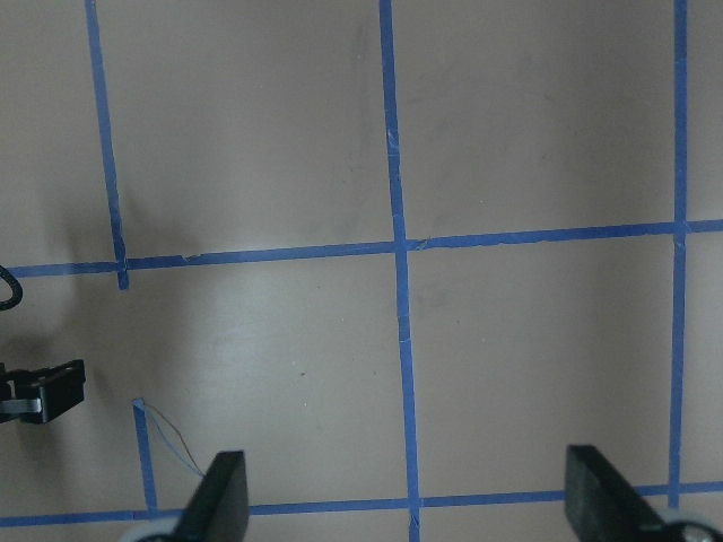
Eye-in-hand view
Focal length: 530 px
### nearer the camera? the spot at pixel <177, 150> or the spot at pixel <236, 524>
I'd say the spot at pixel <236, 524>.

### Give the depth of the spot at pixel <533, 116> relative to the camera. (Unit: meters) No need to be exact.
Somewhere near 0.44 meters.

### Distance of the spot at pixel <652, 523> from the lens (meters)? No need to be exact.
Depth: 0.11 meters.

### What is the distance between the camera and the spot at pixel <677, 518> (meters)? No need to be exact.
Around 0.48 meters.

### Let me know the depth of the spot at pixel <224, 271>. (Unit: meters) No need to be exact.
Roughly 0.46 meters from the viewpoint.

